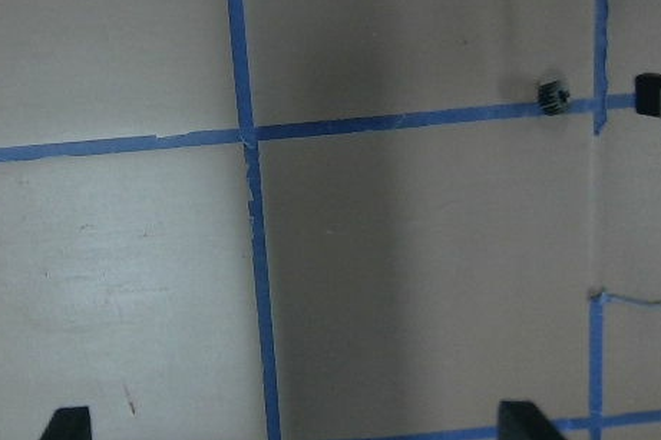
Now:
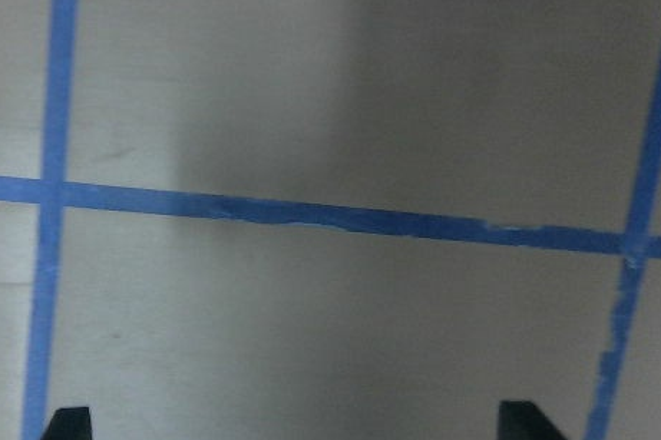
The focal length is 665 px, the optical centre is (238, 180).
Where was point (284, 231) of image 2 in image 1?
[39, 162]
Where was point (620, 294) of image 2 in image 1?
[247, 165]
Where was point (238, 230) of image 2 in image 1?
[12, 166]
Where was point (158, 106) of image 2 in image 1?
out of view
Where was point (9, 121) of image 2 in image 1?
out of view
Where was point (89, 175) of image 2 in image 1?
out of view
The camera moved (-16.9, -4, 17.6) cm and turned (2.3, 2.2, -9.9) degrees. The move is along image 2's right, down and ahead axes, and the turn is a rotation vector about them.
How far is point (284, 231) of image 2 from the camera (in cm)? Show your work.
In image 1: (39, 162)
Lens distortion: small
Without the rotation = (39, 162) rotated by (-2.3, -2.2, 9.9) degrees = (15, 152)
Shift in x = 15 - 284 = -269 px
Pixels from centre = 15 - 238 = -223 px
Depth = (focal length × move right - pixels from centre × move ahead) / shift = (665 × (-16.9) - (-223) × 17.6) / (-269) = (-11238.5 - (-3924.8)) / (-269) = -7313.7 / (-269) = 27.2 cm
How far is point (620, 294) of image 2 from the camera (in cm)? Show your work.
In image 1: (247, 165)
Lens distortion: small
Without the rotation = (247, 165) rotated by (-2.3, -2.2, 9.9) degrees = (222, 191)
Shift in x = 222 - 620 = -398 px
Pixels from centre = 222 - 238 = -16 px
Depth = (focal length × move right - pixels from centre × move ahead) / shift = (665 × (-16.9) - (-16) × 17.6) / (-398) = (-11238.5 - (-281.6)) / (-398) = -10956.9 / (-398) = 27.5 cm
